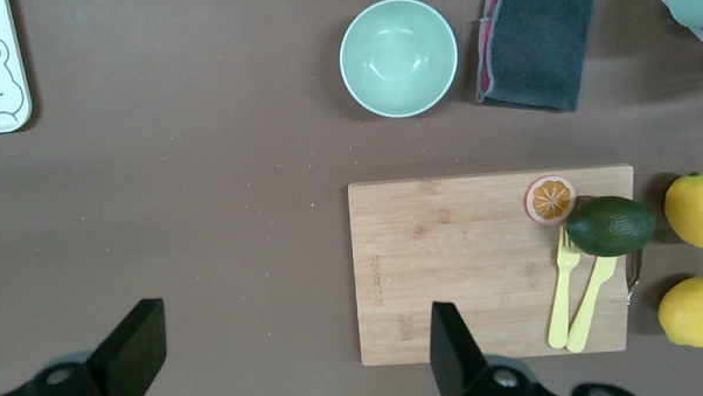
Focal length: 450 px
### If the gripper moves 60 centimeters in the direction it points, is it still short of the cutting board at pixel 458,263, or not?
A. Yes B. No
B. No

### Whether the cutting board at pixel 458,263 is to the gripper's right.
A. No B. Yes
B. Yes

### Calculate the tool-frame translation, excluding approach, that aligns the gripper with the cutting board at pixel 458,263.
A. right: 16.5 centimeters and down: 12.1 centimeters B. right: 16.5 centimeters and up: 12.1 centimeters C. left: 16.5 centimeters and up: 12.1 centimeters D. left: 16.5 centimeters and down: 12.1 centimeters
A. right: 16.5 centimeters and down: 12.1 centimeters

